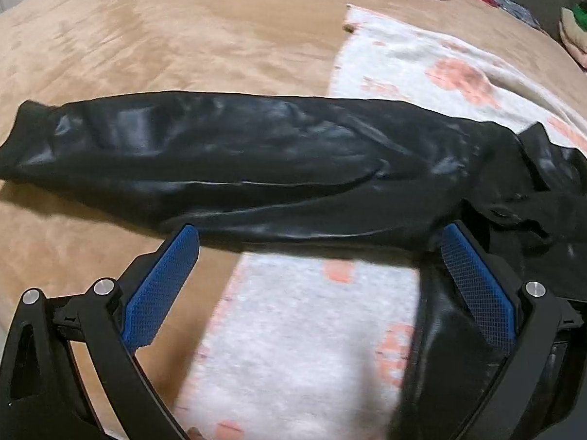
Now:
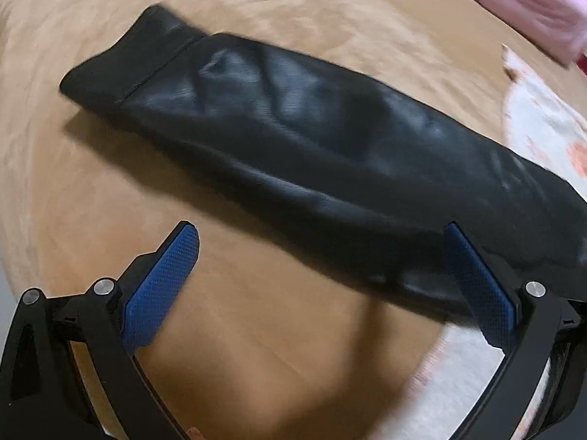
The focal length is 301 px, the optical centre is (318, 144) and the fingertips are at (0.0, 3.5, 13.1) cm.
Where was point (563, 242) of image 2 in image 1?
[400, 158]
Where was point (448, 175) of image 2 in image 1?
[249, 140]
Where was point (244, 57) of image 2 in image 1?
[77, 114]
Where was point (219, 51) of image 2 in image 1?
[63, 117]
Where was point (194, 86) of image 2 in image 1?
[49, 143]
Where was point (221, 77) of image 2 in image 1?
[64, 132]
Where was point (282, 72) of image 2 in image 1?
[100, 115]
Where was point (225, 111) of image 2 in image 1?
[68, 152]
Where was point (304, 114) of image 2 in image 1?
[118, 136]
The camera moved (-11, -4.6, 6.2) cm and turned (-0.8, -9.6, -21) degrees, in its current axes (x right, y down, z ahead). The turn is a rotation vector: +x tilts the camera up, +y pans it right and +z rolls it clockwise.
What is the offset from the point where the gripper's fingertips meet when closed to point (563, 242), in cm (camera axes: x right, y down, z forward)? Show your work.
Match in image 1: (400, 158)
Lens distortion: too large to triangulate
Depth ≈ 18.8 cm
Right of the camera ≈ 21.6 cm
Down from the camera ≈ 8.6 cm
From the fingertips = (right, down, depth) − fingertips = (21.6, 8.6, 18.8) − (0.0, 3.5, 13.1) = (21.6, 5.1, 5.7) cm
Between the fingers? no
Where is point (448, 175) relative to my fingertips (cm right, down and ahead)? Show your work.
Match in image 1: (249, 140)
Lens distortion: too large to triangulate
Depth ≈ 18.3 cm
Right of the camera ≈ 8.5 cm
Down from the camera ≈ 2.0 cm
From the fingertips = (right, down, depth) − fingertips = (8.5, 2.0, 18.3) − (0.0, 3.5, 13.1) = (8.5, -1.5, 5.2) cm
Between the fingers? no
